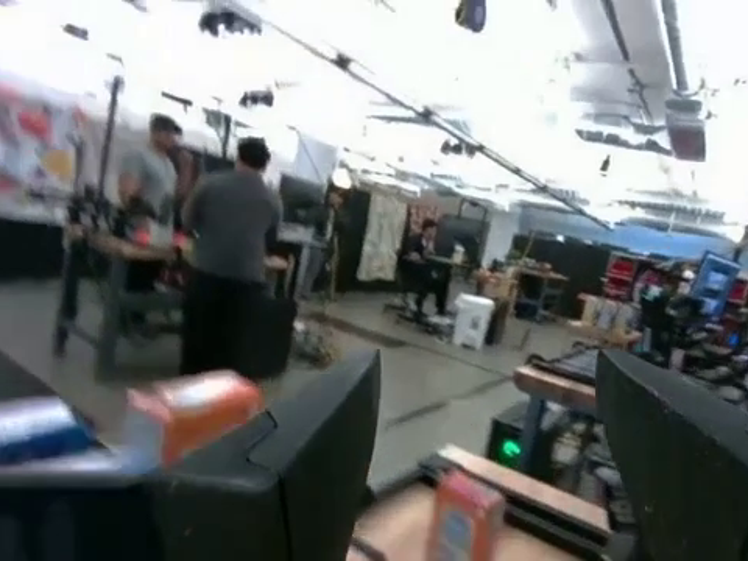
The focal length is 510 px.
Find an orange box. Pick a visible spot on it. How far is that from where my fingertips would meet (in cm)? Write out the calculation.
Where the fingertips would meet: pixel (495, 373), depth ≈ 11.0 cm
Orange box: pixel (468, 519), depth ≈ 57.6 cm
Forward = object depth - fingertip depth = 57.6 - 11.0 = 46.6 cm
Right of the fingertips ≈ 1.2 cm
Down from the fingertips ≈ 25.0 cm
Straight-line distance = √(forward² + right² + down²) = √(46.6² + 1.2² + 25.0²) = 52.9 cm
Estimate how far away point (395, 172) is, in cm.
595.9
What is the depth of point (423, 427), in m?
3.377
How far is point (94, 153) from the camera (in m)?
3.984
